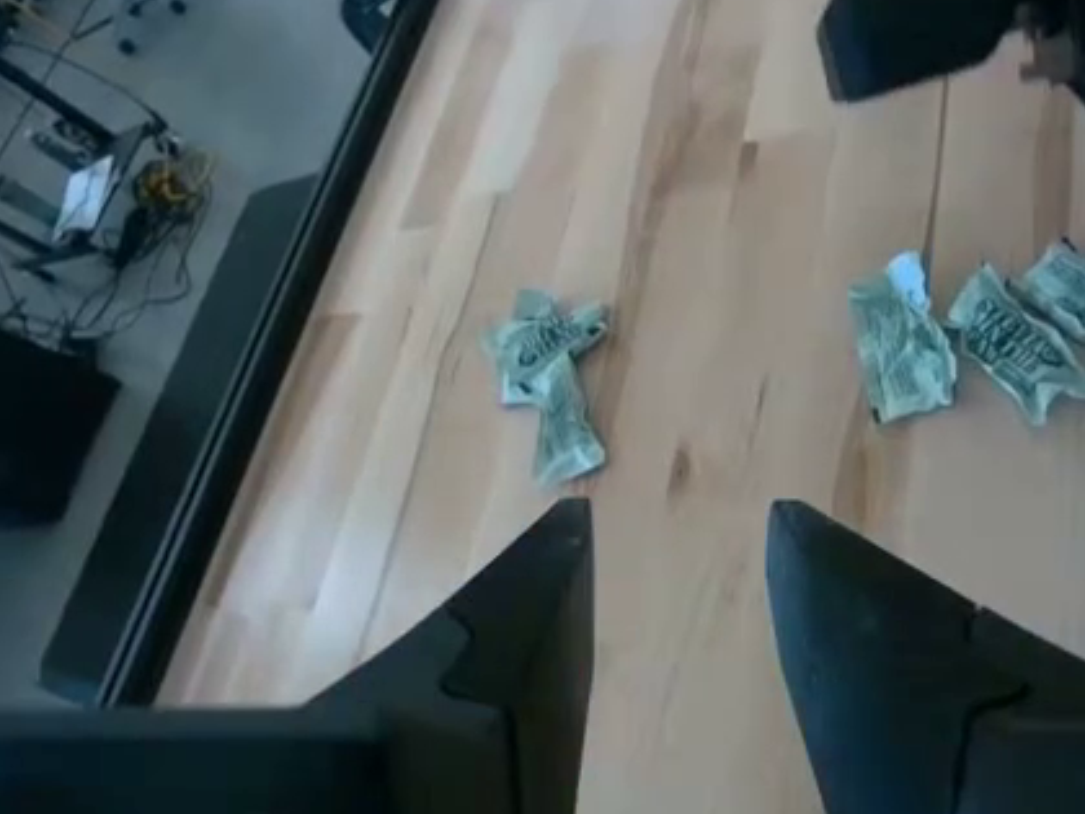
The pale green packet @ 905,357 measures 2.7 cm across.
